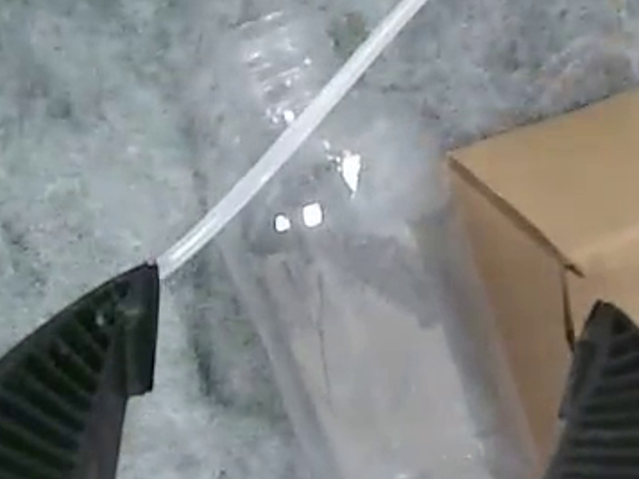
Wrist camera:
The range from the camera to the spot at pixel x=539, y=163 is 16.1cm.
The spot at pixel x=528, y=254 is at a depth of 14.7cm.
Looking through the camera, the spot at pixel x=244, y=227 is about 17.0cm away.
From the viewpoint, the spot at pixel x=247, y=476 is farther than the spot at pixel x=119, y=134 by approximately 3.6cm.
In this image, the depth of the spot at pixel x=543, y=52 is roughly 17.3cm.
The spot at pixel x=403, y=238 has a depth from the camera of 17.7cm.
